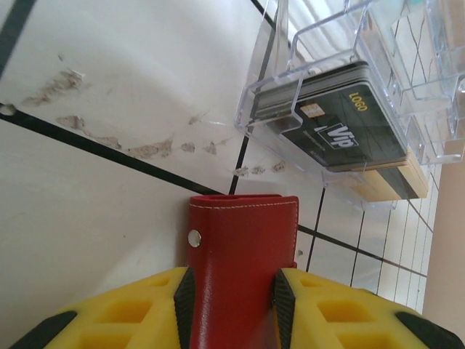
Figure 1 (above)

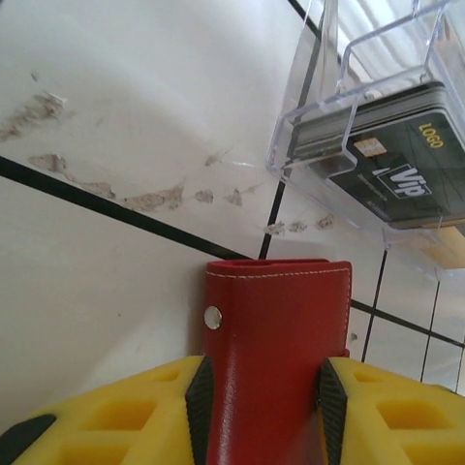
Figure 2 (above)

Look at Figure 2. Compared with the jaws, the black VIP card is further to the right in the image.
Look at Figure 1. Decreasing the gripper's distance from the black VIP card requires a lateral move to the right.
